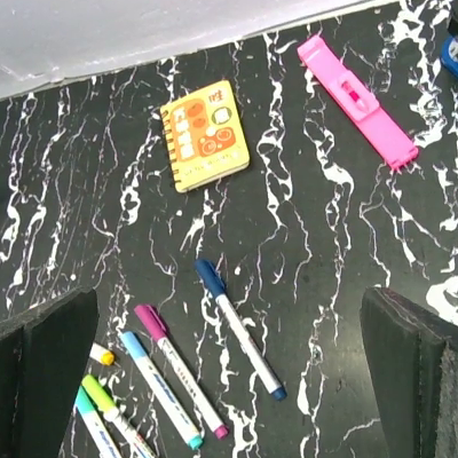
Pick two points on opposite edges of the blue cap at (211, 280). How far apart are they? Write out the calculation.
Real span ≈ 3.9 cm
Endpoints: (199, 258), (220, 294)
Span in the image = √((220 − 199)² + (294 − 258)²) = 42 px
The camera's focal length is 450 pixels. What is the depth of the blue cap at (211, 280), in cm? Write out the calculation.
Distance = focal length × real span ÷ span in the image = 450 × 3.9 ÷ 42 = 41.8 cm
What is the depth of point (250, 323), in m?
0.38
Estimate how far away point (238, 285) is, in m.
0.40
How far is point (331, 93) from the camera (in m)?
0.41
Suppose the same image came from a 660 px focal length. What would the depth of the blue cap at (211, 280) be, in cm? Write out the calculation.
Distance = focal length × real span ÷ span in the image = 660 × 3.9 ÷ 42 = 61.3 cm
